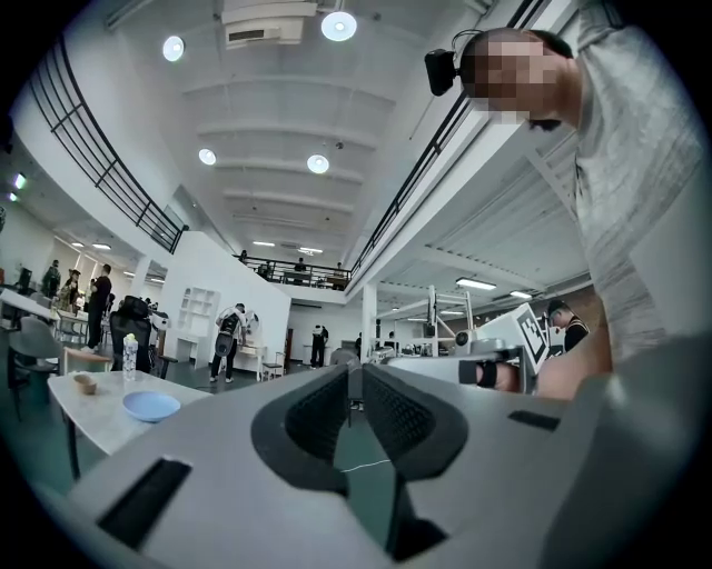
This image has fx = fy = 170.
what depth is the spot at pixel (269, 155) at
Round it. Roughly 417 centimeters
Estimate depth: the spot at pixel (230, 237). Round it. Roughly 687 centimeters
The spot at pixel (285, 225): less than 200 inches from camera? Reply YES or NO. NO
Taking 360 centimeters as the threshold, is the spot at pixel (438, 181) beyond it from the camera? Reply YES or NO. NO
